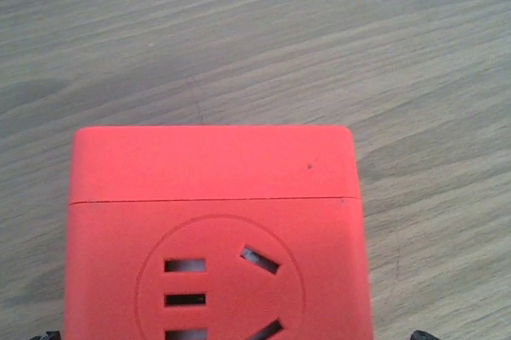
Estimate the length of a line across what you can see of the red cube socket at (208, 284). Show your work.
Real size ≈ 5.6 cm
Opposite edges: (66, 286), (367, 282)
Size in the image = √((367 - 66)² + (286 - 282)²) = 301 px
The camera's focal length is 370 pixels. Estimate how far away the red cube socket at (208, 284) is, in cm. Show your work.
Distance = focal length · real size / size in the image = 370 · 5.6 / 301 = 6.9 cm
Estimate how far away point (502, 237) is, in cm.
13.6
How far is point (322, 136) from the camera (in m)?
0.074
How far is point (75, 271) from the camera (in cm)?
6.6
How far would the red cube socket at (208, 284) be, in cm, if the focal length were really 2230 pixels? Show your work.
Distance = focal length · real size / size in the image = 2230 · 5.6 / 301 = 41.5 cm
